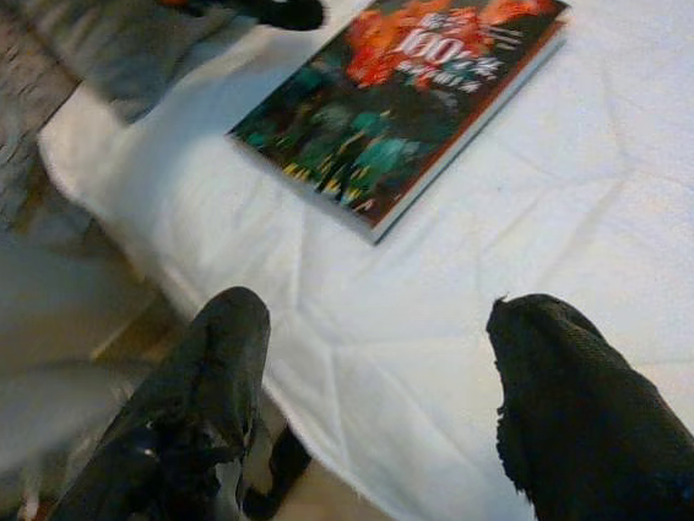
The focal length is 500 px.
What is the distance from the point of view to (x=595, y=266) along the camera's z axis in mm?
255

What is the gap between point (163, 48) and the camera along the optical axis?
1.318ft

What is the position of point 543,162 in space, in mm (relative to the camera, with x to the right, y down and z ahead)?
(114, -57, 291)

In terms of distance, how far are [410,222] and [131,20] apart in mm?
264

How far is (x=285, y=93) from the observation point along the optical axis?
36.4cm

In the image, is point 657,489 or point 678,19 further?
point 678,19

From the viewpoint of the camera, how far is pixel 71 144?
42.9cm

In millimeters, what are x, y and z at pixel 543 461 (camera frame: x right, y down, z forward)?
(30, 31, 77)

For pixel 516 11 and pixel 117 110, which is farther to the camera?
pixel 117 110

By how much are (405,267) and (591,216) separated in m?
0.10

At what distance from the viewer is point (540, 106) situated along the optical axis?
31.2 centimetres

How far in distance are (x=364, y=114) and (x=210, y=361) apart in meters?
0.28

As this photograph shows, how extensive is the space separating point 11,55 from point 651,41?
1.612ft

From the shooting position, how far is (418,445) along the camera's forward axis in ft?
0.84

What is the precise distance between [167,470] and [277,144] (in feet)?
0.99

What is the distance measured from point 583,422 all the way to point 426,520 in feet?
0.74

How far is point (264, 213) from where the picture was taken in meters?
0.33

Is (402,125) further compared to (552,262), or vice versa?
(402,125)

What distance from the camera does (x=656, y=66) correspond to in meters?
0.31

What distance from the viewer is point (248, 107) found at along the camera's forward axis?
1.217 feet

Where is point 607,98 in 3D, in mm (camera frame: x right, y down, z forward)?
(156, -97, 303)

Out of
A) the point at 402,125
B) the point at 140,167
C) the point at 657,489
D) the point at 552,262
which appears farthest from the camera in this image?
the point at 140,167

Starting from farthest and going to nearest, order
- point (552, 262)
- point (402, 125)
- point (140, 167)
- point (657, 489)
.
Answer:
point (140, 167) > point (402, 125) > point (552, 262) > point (657, 489)
